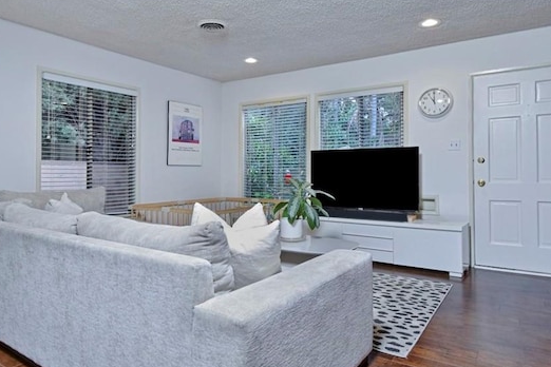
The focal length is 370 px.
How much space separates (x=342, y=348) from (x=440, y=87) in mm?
3317

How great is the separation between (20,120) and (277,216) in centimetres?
276

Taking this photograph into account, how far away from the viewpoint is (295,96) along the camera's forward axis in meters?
5.04

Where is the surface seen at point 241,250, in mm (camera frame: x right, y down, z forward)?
(-146, 291, 1622)

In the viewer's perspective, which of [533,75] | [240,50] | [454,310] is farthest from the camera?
[240,50]

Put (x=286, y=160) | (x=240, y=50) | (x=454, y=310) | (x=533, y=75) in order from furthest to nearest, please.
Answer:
(x=286, y=160) → (x=240, y=50) → (x=533, y=75) → (x=454, y=310)

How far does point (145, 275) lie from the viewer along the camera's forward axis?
1.34 metres

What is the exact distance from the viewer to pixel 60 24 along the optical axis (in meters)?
3.51

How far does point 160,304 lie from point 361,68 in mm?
3971

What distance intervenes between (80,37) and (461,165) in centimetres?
417

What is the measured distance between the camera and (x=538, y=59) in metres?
3.42

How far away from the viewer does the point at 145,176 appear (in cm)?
467

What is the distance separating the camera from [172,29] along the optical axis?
11.6ft

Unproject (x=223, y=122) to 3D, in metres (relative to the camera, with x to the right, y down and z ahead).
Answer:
(-0.80, -0.95, 5.80)

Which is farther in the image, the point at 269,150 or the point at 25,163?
the point at 269,150

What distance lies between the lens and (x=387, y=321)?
2.44 metres

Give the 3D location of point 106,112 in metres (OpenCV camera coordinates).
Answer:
(-1.92, -0.81, 4.31)

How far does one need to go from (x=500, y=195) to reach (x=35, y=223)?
12.9 feet

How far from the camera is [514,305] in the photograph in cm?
270

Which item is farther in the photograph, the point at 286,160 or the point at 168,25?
the point at 286,160

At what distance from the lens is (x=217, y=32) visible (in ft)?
11.9

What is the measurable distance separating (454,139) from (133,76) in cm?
380

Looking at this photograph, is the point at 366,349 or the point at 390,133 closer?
the point at 366,349
